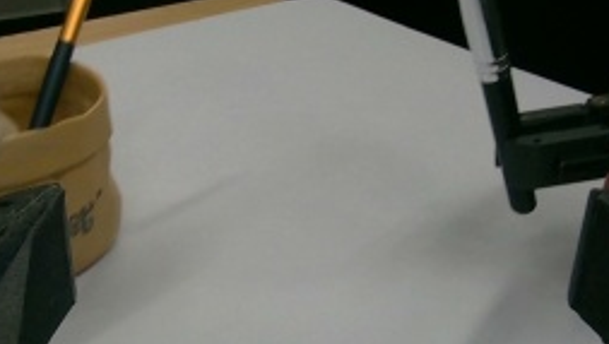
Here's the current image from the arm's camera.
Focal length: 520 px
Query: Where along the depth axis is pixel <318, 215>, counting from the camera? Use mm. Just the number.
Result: 286
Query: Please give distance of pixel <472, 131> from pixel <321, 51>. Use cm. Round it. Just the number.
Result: 16
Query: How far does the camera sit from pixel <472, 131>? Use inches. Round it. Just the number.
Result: 16
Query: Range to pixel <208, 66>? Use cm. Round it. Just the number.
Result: 42
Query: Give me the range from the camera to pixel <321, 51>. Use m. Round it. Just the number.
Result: 0.48
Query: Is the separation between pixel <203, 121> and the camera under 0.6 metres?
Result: Yes.
